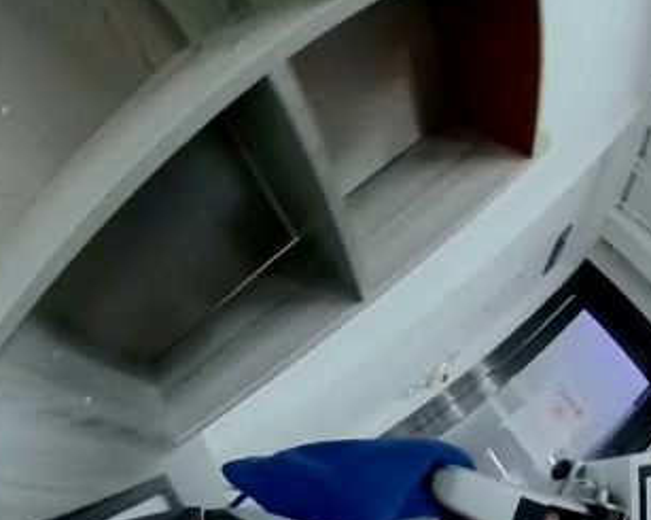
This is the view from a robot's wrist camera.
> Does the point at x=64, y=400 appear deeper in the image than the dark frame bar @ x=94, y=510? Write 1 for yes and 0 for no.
1
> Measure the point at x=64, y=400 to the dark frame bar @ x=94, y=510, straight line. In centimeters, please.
approx. 10.8 centimeters
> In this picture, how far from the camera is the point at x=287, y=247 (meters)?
approx. 0.435 meters
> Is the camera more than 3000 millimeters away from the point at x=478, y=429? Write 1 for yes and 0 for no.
0
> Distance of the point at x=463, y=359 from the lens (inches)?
approx. 66.1 inches
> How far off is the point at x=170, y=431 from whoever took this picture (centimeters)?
approx. 30.5 centimeters
